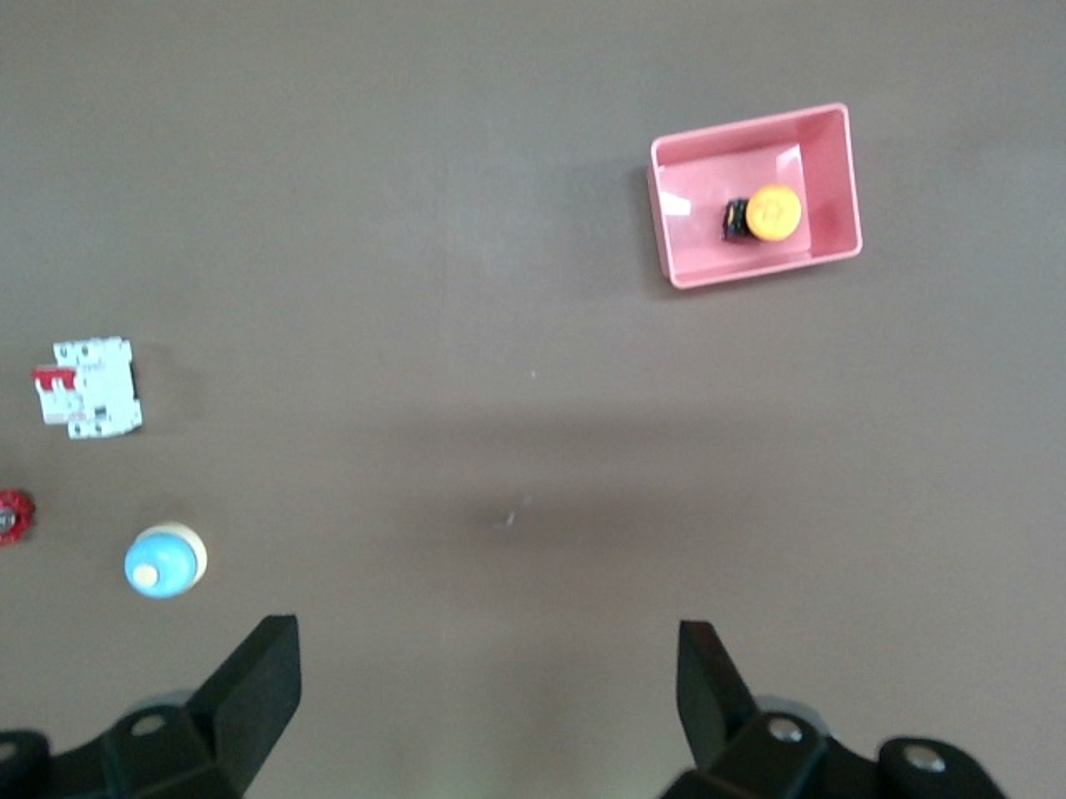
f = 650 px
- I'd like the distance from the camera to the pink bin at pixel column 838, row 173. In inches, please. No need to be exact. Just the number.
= 19
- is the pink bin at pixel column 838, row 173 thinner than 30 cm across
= Yes
